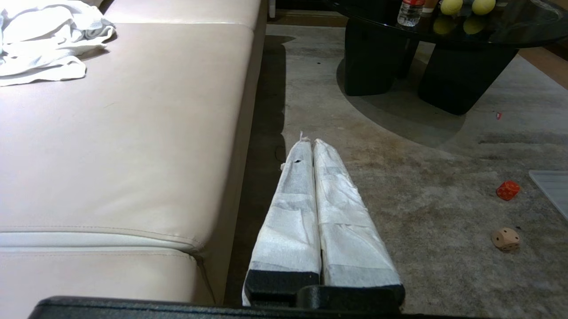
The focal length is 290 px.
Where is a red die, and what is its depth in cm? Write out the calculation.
Position in the image: (508, 190)
Edges: (500, 198), (515, 182)
Apparent span = sqrt((515 - 500)^2 + (198 - 182)^2) = 22 px
True span: about 6.9 cm
Depth = focal length * true span / apparent span = 290 * 6.9 / 22 = 91.0 cm
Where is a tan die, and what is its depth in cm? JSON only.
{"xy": [506, 239], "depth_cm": 81.8}
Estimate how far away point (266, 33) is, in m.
1.93
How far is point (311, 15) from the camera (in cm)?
216.4
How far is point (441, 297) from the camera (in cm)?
74.4
